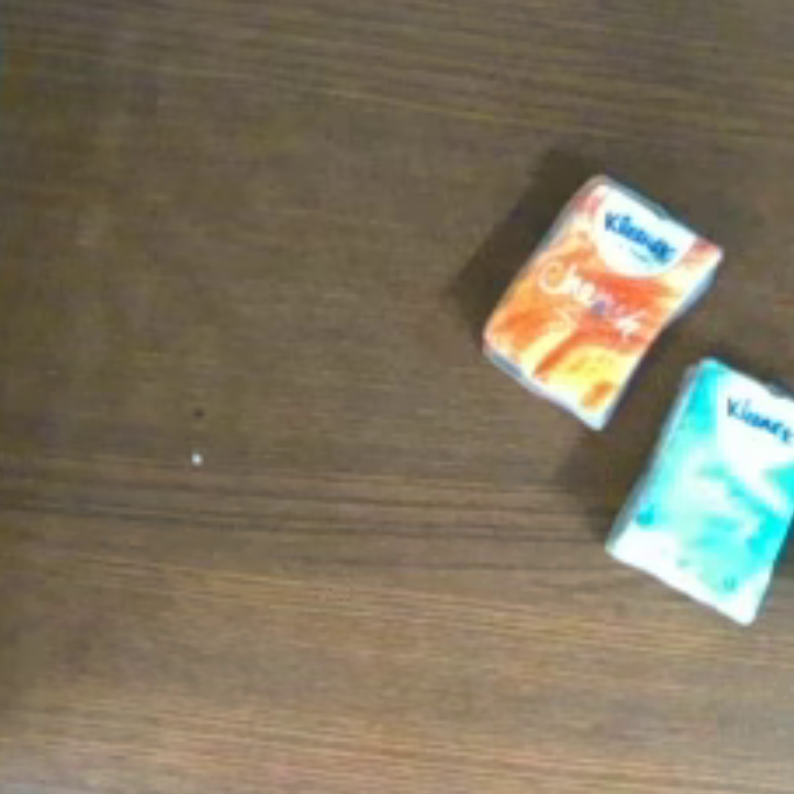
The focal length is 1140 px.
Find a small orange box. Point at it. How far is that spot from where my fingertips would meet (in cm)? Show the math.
Where the fingertips would meet: pixel (486, 754), depth ≈ 9.5 cm
Small orange box: pixel (613, 278), depth ≈ 39.5 cm
Forward = object depth - fingertip depth = 39.5 - 9.5 = 30.0 cm
Right of the fingertips ≈ 4.1 cm
Down from the fingertips ≈ -6.0 cm
Total distance = √(forward² + right² + down²) = √(30.0² + 4.1² + (-6.0)²) = 30.9 cm
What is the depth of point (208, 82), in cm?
43.2
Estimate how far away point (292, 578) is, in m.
0.40
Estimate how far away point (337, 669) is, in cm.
39.2
